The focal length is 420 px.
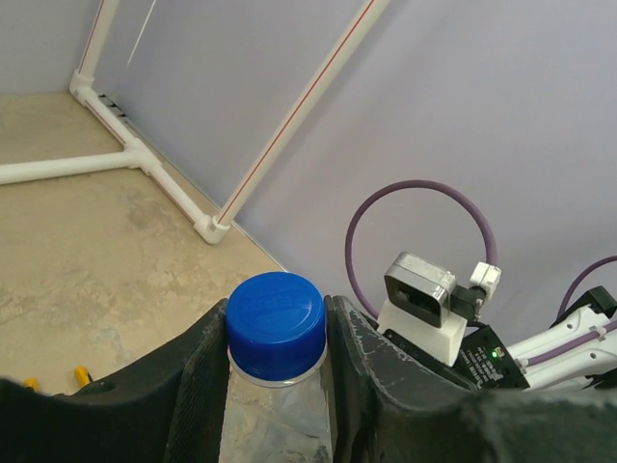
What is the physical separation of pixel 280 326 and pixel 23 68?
0.755 metres

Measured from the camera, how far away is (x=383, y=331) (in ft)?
0.958

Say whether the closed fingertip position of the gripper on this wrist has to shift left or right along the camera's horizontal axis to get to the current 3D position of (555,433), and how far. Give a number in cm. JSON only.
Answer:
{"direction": "right", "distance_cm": 2.7}

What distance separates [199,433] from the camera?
0.294ft

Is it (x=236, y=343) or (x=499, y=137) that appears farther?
(x=499, y=137)

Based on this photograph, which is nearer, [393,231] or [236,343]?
[236,343]

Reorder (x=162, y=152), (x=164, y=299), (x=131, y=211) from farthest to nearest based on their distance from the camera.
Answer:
(x=162, y=152), (x=131, y=211), (x=164, y=299)

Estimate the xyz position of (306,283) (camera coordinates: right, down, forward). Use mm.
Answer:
(-1, 16, 130)

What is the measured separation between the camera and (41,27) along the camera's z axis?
0.631m

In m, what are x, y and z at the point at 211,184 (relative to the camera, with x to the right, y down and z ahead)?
(-0.201, -0.096, 0.862)

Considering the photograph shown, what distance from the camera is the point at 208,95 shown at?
79.6 cm

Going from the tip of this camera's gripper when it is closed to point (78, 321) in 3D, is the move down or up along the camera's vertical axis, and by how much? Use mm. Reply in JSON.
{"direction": "down", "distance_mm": 81}

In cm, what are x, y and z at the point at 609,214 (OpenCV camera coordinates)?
(44.5, -2.5, 61.1)

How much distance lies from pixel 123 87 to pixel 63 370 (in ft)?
2.080

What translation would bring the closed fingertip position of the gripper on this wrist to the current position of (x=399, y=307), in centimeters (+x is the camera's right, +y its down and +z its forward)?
(7.1, 2.7, 14.0)

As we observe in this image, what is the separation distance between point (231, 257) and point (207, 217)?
0.081m

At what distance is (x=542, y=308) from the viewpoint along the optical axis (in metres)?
0.691

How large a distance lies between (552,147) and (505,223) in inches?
5.23

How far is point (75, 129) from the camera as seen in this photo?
704 mm

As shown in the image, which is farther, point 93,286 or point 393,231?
point 393,231

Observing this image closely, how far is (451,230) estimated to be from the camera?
705mm

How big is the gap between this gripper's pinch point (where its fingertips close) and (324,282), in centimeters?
69.5

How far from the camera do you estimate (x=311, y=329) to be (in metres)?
0.117

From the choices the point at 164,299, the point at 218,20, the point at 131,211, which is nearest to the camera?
the point at 164,299

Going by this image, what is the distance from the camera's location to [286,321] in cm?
11.8

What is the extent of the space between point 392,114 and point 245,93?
0.275 metres
